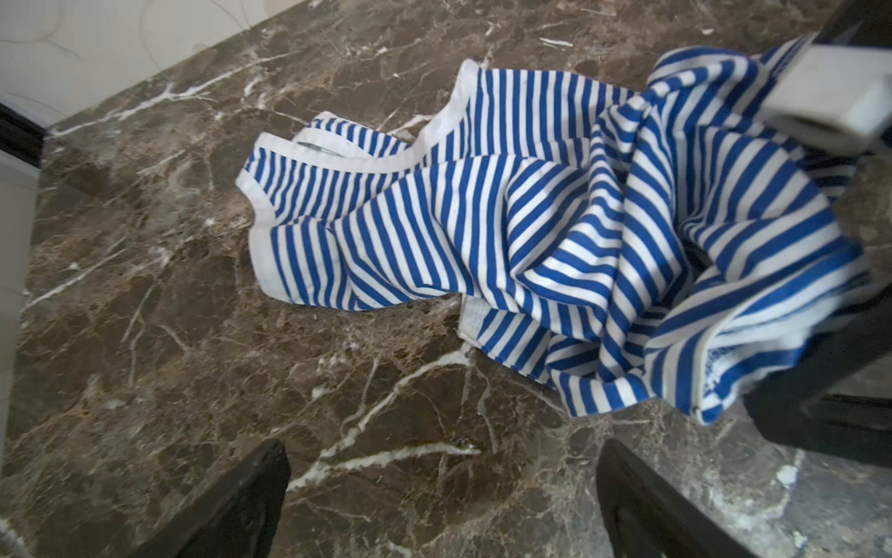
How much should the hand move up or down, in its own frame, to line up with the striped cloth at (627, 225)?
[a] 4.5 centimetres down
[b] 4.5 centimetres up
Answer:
[b]
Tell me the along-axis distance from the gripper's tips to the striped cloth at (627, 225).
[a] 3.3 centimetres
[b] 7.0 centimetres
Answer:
[b]
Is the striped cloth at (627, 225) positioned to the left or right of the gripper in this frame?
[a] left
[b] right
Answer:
[b]
